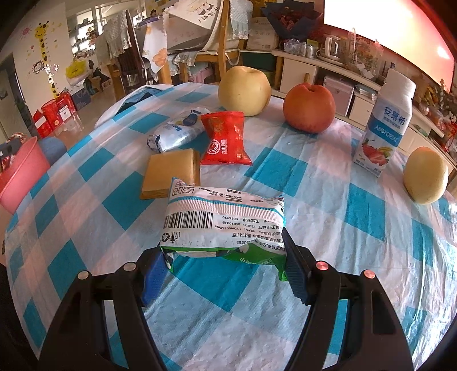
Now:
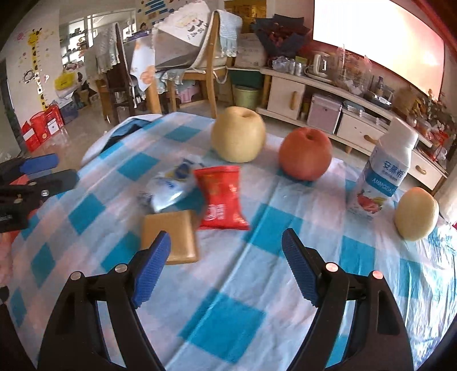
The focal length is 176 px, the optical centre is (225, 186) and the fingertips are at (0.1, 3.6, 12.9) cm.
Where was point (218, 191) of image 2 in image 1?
[222, 129]
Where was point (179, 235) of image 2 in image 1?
[183, 167]
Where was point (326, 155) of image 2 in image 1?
[329, 107]
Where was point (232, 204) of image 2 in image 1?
[235, 142]
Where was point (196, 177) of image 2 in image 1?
[202, 120]
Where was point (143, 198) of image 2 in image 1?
[151, 140]
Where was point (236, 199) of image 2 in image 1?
[240, 139]
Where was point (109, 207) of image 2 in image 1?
[117, 155]
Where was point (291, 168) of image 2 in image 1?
[294, 119]
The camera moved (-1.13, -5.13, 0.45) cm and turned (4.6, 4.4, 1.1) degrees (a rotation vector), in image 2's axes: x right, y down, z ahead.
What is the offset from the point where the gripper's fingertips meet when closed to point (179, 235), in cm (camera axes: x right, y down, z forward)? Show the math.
Same point in image 1: (183, 167)
Lens distortion: small
Without the rotation = (183, 167) rotated by (-4.6, -4.4, -1.1) degrees = (168, 182)
Parallax in y = 182 - 235 = -53 px
Pixels from centre = 182 - 186 = -4 px
Depth = (focal length × move down - pixels from centre × move ahead) / parallax = (176 × (-5.13) - (-4) × 0.45) / (-53) = (-902.88 - (-1.8)) / (-53) = -901.08 / (-53) = 17.0 cm
Right of the camera ≈ -4.7 cm
Down from the camera ≈ 5.0 cm
From the fingertips = (right, down, depth) - fingertips = (-4.7, 5.0, 17.0) - (0.1, 3.6, 12.9) = (-4.8, 1.4, 4.1) cm
Between the fingers? no
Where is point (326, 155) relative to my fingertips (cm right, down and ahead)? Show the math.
Same point in image 1: (329, 107)
Lens distortion: too large to triangulate
Estimated depth ≈ 19.4 cm
Right of the camera ≈ 12.8 cm
Down from the camera ≈ -3.9 cm
From the fingertips = (right, down, depth) - fingertips = (12.8, -3.9, 19.4) - (0.1, 3.6, 12.9) = (12.7, -7.5, 6.5) cm
Between the fingers? no
